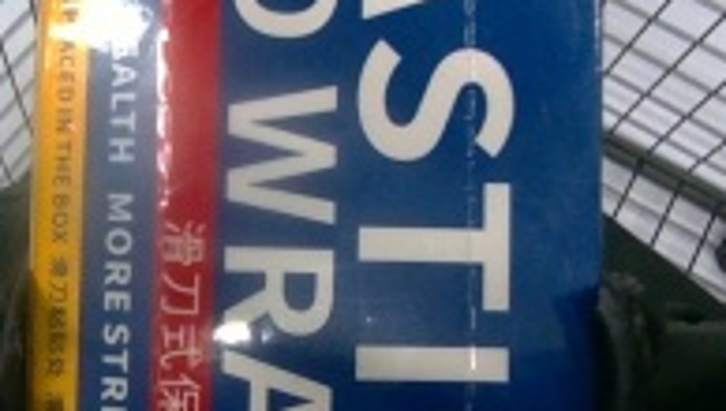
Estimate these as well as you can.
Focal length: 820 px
> How far do you reckon point (159, 397) is from the glossy cardboard plastic-wrap box @ (323, 203)?
0.020 m
> the depth at the glossy cardboard plastic-wrap box @ (323, 203)?
[A] 0.098 m [B] 0.066 m
[B]
> Distance of point (308, 69) from the lens?
[A] 0.008 m [B] 0.066 m [C] 0.033 m [D] 0.017 m
[B]
> How far does the camera sit from point (174, 117)?
[A] 0.103 m [B] 0.064 m
[B]
